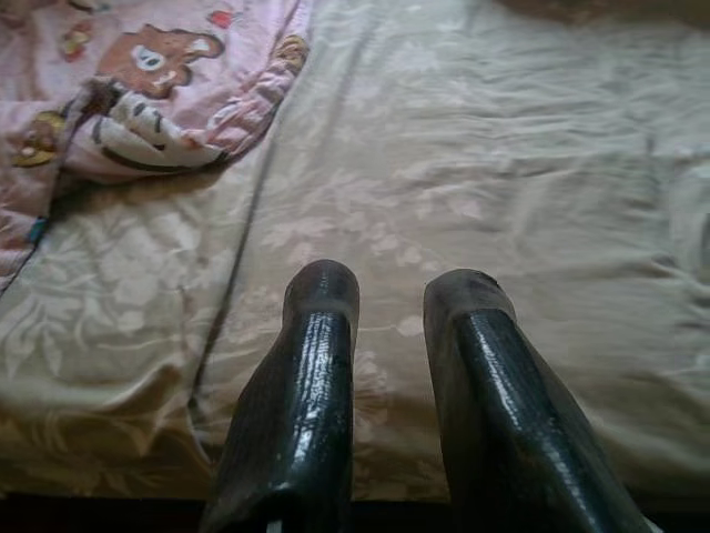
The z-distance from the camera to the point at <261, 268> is 441 millimeters.
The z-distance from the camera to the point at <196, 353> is 391 millimeters.
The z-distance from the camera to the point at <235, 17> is 744 millimeters.
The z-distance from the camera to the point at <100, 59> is 726 millimeters.
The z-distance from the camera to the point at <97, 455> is 398 millimeters.
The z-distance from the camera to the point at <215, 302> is 419 millimeters.
